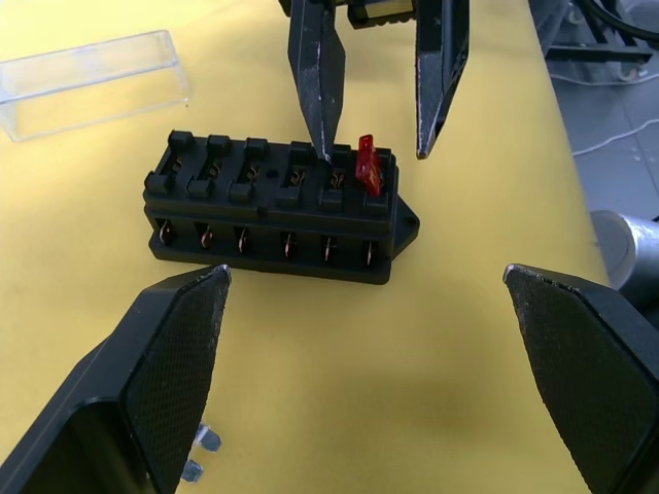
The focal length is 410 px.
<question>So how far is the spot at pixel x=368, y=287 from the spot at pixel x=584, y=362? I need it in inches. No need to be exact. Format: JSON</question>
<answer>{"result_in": 4}</answer>
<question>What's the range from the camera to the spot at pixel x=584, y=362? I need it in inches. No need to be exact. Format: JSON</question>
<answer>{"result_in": 3}</answer>
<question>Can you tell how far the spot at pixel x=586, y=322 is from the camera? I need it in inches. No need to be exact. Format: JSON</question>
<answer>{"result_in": 3}</answer>
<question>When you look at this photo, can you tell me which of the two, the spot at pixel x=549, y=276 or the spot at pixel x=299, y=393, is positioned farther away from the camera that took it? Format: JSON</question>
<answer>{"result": "spot at pixel x=299, y=393"}</answer>
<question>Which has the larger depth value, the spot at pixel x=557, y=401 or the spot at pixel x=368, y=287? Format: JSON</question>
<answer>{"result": "spot at pixel x=368, y=287"}</answer>
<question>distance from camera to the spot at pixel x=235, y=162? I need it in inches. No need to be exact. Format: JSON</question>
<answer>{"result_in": 6}</answer>
